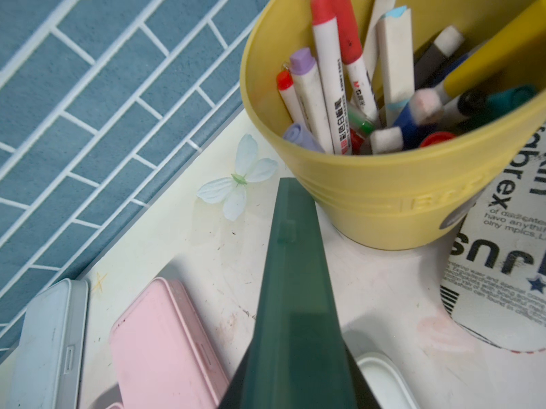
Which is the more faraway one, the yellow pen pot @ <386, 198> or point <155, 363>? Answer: Point <155, 363>
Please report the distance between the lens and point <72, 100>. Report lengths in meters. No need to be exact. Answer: Around 0.27 metres
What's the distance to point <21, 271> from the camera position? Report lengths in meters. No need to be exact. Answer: Around 0.37 metres
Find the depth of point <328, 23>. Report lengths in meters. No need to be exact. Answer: Around 0.10 metres
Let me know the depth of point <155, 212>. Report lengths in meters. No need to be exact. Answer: Around 0.36 metres
